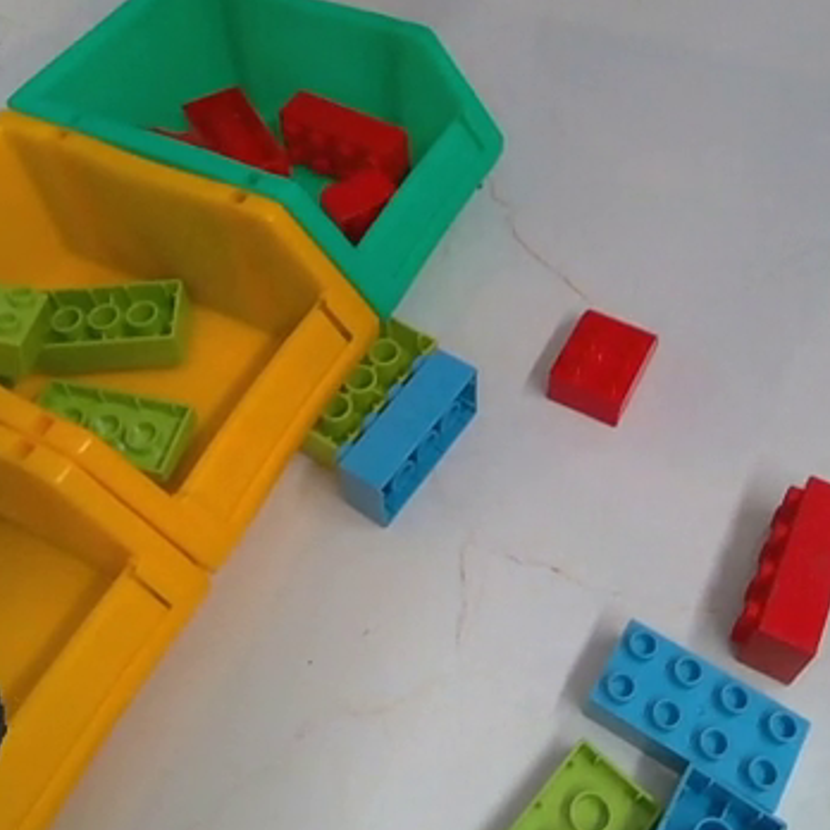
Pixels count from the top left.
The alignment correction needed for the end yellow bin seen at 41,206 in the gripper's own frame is 7.0 in to the left and 2.2 in down.
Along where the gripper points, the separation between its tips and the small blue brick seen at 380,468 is 8.4 in.
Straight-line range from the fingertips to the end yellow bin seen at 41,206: 14.8 in.
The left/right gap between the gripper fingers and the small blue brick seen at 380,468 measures 0.9 in to the left.
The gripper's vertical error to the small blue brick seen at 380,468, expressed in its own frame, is 4.6 in down.
